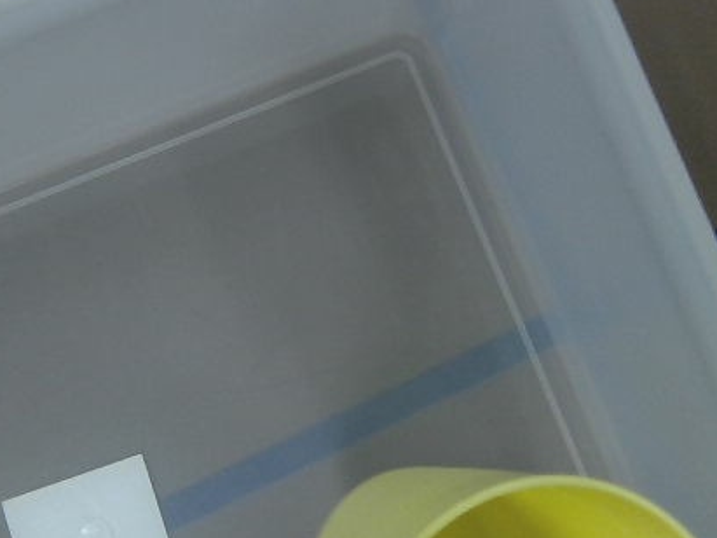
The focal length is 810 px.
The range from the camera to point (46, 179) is 0.250 meters.
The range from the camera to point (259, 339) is 0.251 meters.
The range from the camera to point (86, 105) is 0.228 meters.
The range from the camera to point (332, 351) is 0.252 meters.
